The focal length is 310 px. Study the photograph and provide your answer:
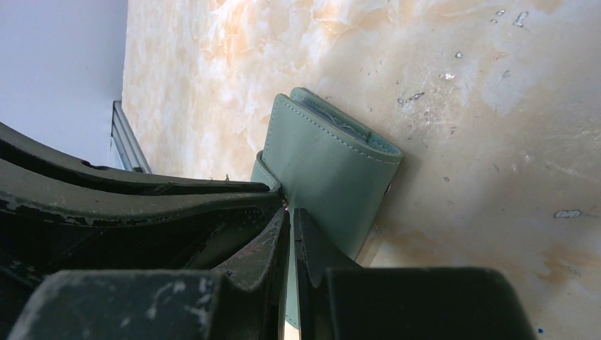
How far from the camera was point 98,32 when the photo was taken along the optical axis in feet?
1.617

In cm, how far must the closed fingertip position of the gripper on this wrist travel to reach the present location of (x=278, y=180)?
2.3

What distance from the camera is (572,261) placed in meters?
0.085

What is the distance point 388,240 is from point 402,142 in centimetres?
4.2

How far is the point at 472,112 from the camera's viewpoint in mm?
103

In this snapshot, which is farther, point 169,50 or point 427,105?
point 169,50

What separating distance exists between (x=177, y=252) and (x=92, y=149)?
1.999 feet

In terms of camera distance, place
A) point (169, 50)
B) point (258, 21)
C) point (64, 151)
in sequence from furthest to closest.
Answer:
point (64, 151), point (169, 50), point (258, 21)

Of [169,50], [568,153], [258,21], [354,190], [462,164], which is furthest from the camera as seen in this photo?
[169,50]

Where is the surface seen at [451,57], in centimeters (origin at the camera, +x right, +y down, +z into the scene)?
(5.3, -4.0, 10.7)

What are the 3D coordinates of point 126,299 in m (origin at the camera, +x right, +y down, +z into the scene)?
(-0.018, 0.013, 0.031)

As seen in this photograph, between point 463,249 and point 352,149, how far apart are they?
5.5cm

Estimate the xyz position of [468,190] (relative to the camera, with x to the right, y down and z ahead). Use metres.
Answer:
(0.058, 0.006, 0.106)

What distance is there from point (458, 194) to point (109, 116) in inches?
25.37

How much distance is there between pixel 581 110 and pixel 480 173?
31mm

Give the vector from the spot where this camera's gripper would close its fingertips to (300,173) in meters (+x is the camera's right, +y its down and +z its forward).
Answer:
(0.004, -0.020, 0.001)

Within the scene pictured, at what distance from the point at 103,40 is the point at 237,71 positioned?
423 mm

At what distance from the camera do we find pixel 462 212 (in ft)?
0.353

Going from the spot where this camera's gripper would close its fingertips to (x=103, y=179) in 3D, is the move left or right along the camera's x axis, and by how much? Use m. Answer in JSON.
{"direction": "left", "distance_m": 0.067}

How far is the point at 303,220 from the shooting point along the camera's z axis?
0.126 meters

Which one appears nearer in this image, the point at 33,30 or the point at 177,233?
the point at 177,233

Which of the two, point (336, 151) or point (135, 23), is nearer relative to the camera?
point (336, 151)

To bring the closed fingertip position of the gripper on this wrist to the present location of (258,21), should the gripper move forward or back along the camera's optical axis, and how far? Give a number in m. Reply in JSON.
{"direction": "forward", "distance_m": 0.050}

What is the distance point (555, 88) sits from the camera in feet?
0.283

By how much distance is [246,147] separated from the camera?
0.717ft

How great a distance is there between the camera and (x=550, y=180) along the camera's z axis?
88 mm

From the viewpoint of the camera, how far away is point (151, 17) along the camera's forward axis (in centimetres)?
38.2
